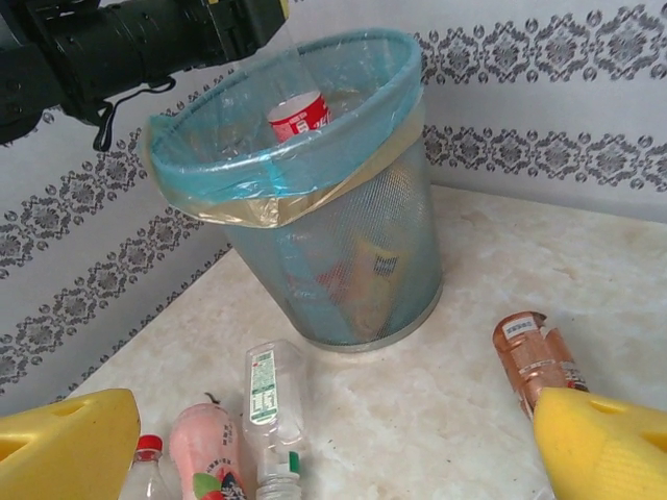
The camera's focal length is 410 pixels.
If I tell a helper to swap the pink bottle at column 208, row 464 with the brown bottle at column 532, row 354, in which direction would they carry the brown bottle at column 532, row 354 across the image, left or right?
left
If paper is unrolled rightward across the image from beyond both, which of the pink bottle at column 208, row 464 or the brown bottle at column 532, row 354 vanishes under it second?
the brown bottle
